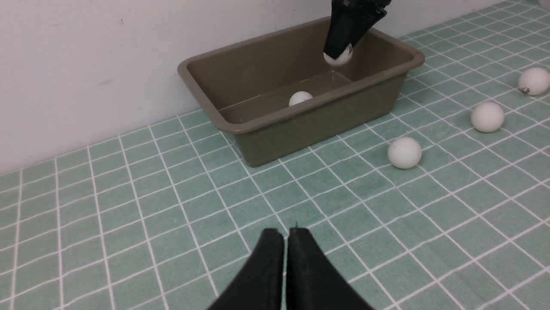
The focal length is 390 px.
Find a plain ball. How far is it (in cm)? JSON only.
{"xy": [487, 113], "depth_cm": 51.5}
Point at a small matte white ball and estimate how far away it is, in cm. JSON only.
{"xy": [404, 150], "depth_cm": 47.6}
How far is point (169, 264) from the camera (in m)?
0.42
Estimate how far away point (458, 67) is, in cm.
67.8
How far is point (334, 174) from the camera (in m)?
0.51
